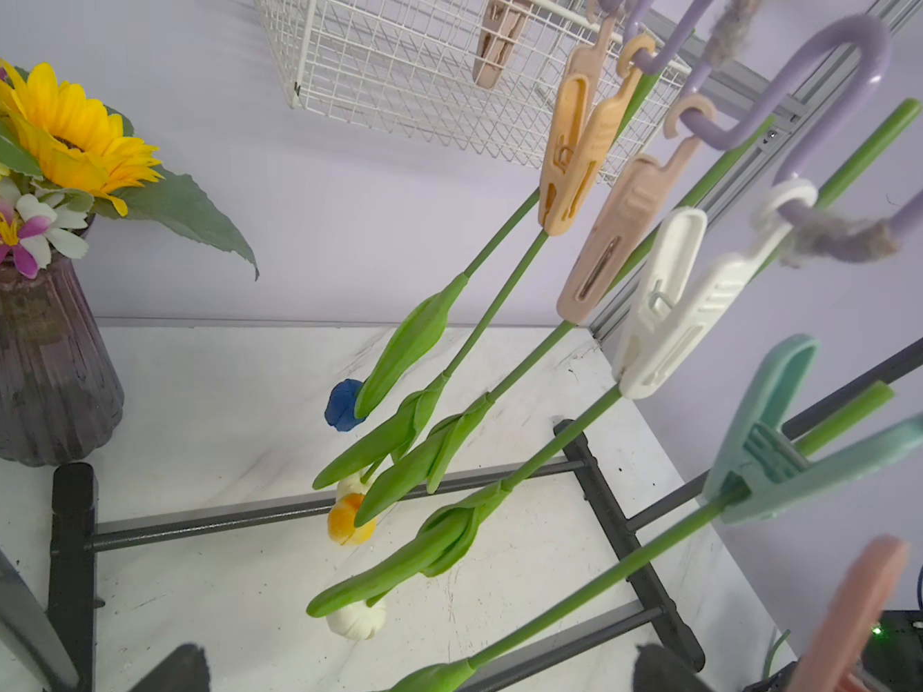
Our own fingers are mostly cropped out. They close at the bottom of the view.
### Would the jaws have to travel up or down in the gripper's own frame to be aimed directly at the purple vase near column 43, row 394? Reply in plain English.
In the gripper frame, pointing straight at the purple vase near column 43, row 394 requires the gripper to move down.

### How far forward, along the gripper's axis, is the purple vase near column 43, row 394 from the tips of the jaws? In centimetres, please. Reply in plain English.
The approach-axis offset between the TCP and the purple vase near column 43, row 394 is 24.3 cm.

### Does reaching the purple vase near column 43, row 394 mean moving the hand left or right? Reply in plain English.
Relative to the gripper, the purple vase near column 43, row 394 is on the left.

